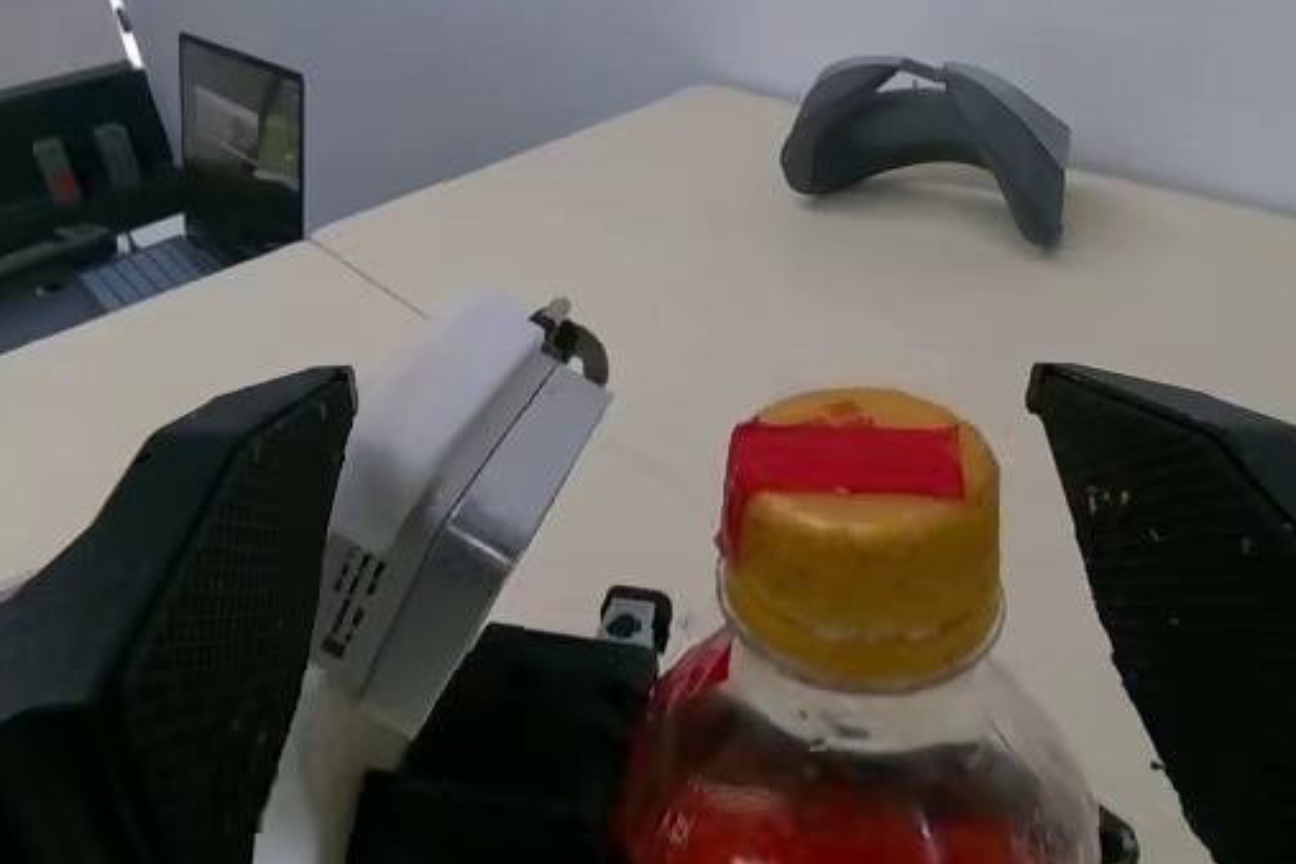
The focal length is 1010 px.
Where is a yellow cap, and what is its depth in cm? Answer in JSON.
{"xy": [870, 589], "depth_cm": 9.1}
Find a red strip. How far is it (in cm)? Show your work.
Pixel: (819, 456)
Opposite edges: (727, 488), (962, 488)
Apparent size = 962 − 727 = 235 px
True size ≈ 2.2 cm
Distance from the camera = focal length × true size ÷ apparent size = 1010 × 2.2 ÷ 235 = 9.5 cm
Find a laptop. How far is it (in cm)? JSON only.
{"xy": [239, 98], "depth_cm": 90.0}
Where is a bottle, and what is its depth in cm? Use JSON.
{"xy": [842, 760], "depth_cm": 9.9}
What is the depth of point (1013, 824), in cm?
10.1
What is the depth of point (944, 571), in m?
0.092
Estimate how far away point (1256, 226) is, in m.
0.546
